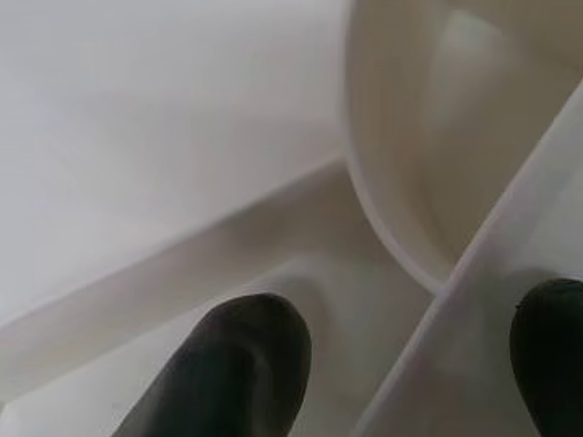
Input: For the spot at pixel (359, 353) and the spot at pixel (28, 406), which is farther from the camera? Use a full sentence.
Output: Measured from the camera, the farther of the spot at pixel (359, 353) and the spot at pixel (28, 406) is the spot at pixel (28, 406).
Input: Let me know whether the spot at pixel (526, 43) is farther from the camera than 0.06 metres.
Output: yep
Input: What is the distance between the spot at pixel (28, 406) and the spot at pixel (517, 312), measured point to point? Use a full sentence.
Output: Taking depth into account, the spot at pixel (28, 406) and the spot at pixel (517, 312) are 0.096 metres apart.
